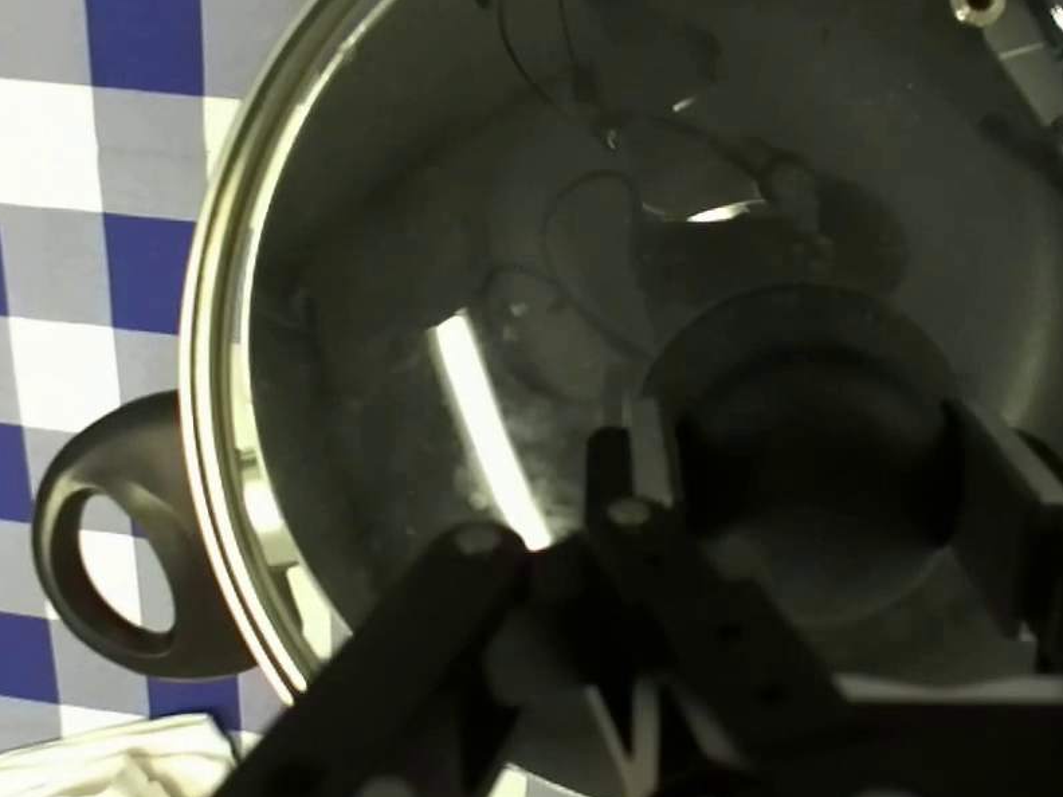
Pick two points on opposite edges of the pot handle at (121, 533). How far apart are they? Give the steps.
Real size ≈ 7.3 cm
Edge pixels: (90, 426), (162, 676)
Size in the image = √((162 − 90)² + (676 − 426)²) = 260 px
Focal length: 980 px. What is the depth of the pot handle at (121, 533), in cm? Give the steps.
Distance from the camera = focal length × real size / size in the image = 980 × 7.3 / 260 = 27.5 cm
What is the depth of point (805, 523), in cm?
15.8
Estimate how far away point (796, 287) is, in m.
0.174
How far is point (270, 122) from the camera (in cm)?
20.1
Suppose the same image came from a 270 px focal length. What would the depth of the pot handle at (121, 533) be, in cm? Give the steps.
Distance from the camera = focal length × real size / size in the image = 270 × 7.3 / 260 = 7.6 cm
